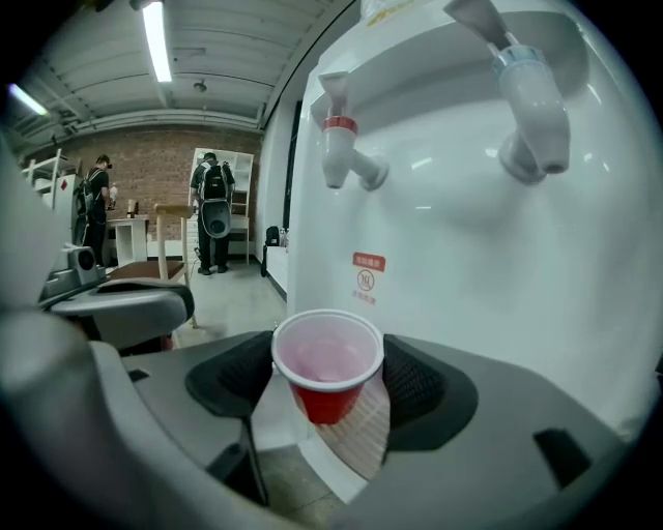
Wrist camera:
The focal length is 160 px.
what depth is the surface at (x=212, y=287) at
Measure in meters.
1.351 meters
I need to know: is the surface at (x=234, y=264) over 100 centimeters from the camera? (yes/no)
yes
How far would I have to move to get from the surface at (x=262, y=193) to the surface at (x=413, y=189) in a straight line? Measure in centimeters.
240.6 centimeters
